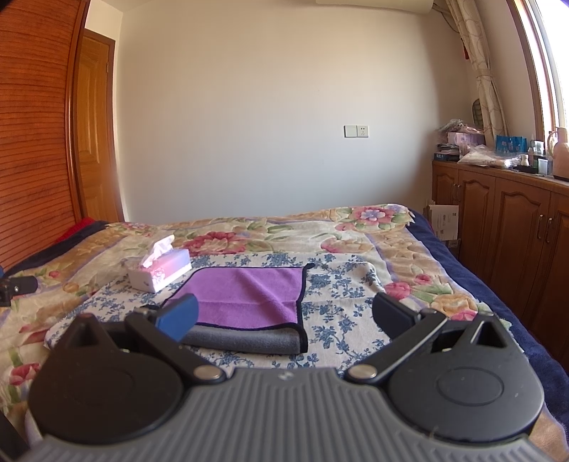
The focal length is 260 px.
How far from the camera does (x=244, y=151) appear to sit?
177.5cm

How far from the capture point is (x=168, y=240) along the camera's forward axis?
2.086 feet

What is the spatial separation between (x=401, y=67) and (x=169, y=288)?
6.394 feet

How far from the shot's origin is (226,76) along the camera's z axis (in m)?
1.608

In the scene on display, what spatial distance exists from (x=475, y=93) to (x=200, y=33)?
2134mm

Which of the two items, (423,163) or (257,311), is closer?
(257,311)

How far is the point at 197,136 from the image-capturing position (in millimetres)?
1757

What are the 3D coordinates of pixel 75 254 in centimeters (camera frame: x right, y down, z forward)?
(-78.3, 7.6, 74.2)

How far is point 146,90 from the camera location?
164.8 cm

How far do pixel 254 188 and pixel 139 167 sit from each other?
99.0 centimetres

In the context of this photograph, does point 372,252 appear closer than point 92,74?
Yes

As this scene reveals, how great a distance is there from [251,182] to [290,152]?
34.4 cm

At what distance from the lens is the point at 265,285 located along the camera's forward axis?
55.2 cm

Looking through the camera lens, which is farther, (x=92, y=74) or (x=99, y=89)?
(x=99, y=89)

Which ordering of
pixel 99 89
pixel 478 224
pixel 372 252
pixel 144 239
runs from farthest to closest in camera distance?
pixel 99 89, pixel 478 224, pixel 144 239, pixel 372 252

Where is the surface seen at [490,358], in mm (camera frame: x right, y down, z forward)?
(55, 34, 50)

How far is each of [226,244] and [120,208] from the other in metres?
1.566

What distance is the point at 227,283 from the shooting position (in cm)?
57.1

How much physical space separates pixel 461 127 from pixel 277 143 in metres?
1.260

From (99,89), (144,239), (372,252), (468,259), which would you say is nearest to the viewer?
(372,252)

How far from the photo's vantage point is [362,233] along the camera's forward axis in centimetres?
91.4

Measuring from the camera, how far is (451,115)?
5.052 feet

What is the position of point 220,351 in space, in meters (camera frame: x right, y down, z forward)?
(-0.098, 0.175, 0.354)
